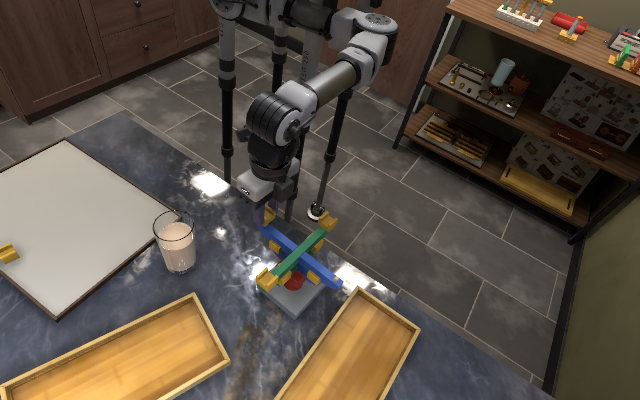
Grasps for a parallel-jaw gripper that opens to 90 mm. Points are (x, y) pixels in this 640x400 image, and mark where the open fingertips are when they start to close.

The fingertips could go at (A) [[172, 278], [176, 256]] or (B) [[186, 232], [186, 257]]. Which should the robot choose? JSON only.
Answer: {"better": "B", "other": "misses"}

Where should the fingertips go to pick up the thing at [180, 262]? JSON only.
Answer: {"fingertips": [[153, 244], [197, 243]]}

